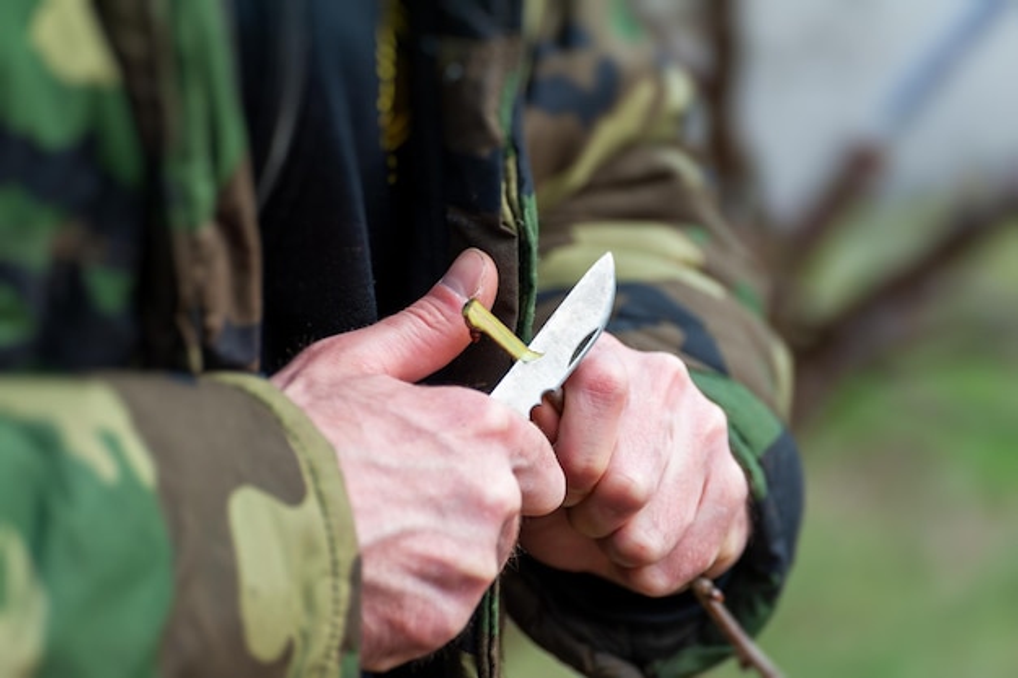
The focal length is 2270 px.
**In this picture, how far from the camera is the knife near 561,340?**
74.5 cm

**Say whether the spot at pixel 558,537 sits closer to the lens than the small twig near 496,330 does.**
Nope

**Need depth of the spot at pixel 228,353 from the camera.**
66.1 cm

